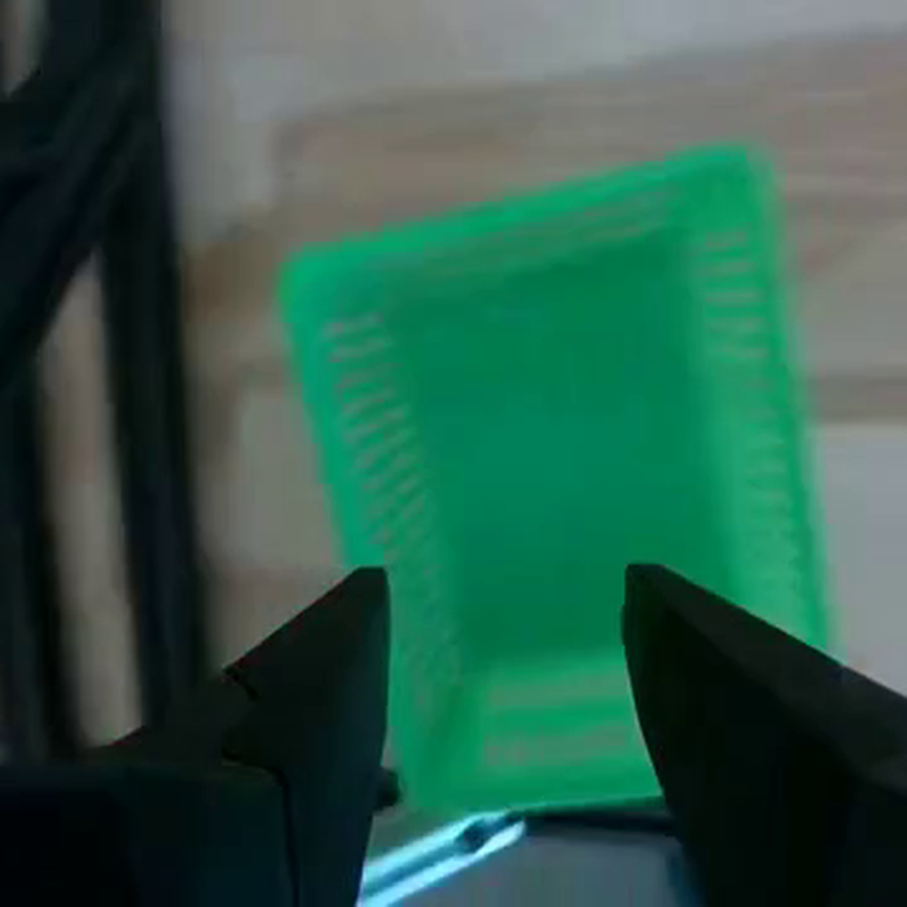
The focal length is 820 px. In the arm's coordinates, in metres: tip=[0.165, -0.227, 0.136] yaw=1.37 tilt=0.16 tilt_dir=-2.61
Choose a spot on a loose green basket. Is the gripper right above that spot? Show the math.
Loose green basket: pixel (563, 454)
Going straight down, the gripper lands at: (519, 416)
Gap right in the image ≈ 0.014 m
Gap up in the image ≈ -0.012 m
Image right, in the arm's axes = (cos(yaw), sin(yaw)) = (cos(1.37), sin(1.37)) = (0.199, 0.980)
Image up, in the arm's axes = (-sin(yaw), cos(yaw)) = (-0.980, 0.199)
Move = gap right · image right + gap up · image up = 0.014 · (0.199, 0.980) + (-0.012) · (-0.980, 0.199) = (0.015, 0.011) m
Goal = tip + move = (0.165, -0.227) + (0.015, 0.011) = (0.180, -0.216) m
Length of the move = √(0.015² + 0.011²) = 0.019 m
Lined up (within 0.02 m)? 0.019 < 0.02, so yes
